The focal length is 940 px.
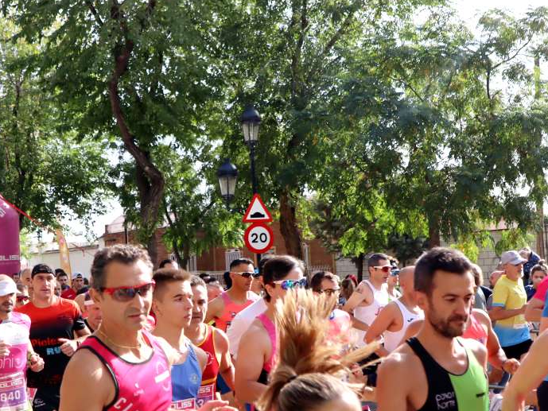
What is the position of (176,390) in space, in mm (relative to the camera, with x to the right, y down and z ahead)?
(-540, 1023, 5176)

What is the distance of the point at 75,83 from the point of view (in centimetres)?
2300

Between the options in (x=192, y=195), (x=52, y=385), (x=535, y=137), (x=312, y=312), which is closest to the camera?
(x=312, y=312)

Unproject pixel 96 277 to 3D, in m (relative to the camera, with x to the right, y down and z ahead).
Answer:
(-0.76, 0.31, 4.01)

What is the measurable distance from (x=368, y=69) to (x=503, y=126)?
3.75m

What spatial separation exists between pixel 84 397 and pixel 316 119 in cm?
2022

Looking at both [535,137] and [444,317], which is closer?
[444,317]

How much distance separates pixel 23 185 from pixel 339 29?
1468 cm

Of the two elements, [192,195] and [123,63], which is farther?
[192,195]

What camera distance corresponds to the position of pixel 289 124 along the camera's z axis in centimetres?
2383

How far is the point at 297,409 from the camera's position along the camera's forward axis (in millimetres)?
3119

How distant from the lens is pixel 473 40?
23383 mm

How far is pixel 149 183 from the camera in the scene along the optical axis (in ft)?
81.1

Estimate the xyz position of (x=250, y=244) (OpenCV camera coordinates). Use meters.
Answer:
(-0.39, 0.66, 15.89)

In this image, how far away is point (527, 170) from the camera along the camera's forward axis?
22732 mm

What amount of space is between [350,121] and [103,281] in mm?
19458

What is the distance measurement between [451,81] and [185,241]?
905 centimetres

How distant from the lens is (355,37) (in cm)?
2567

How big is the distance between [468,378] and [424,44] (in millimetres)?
20791

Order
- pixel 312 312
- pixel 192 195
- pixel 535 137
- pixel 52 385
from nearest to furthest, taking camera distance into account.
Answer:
pixel 312 312 < pixel 52 385 < pixel 535 137 < pixel 192 195

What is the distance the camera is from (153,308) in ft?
22.3

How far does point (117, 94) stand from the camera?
75.4 ft

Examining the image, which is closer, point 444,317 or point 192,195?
point 444,317
